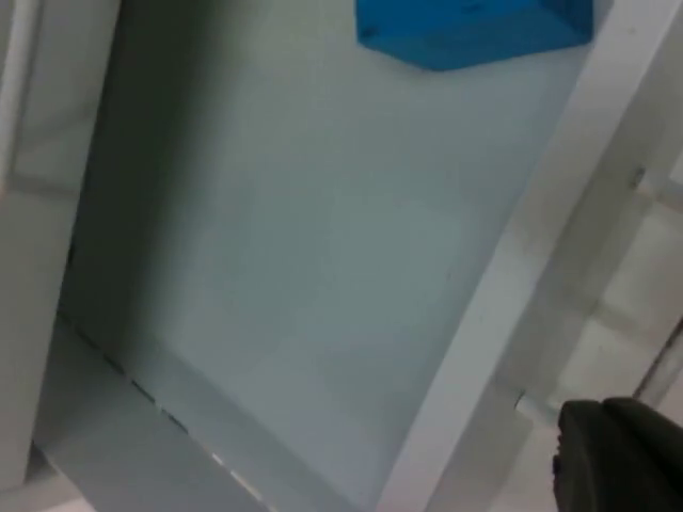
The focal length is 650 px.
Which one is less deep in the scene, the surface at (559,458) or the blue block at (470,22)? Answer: the surface at (559,458)
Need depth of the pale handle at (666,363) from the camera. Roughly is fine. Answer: 7in
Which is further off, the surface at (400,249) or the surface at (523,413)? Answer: the surface at (400,249)
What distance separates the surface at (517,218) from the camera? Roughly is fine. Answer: 6in
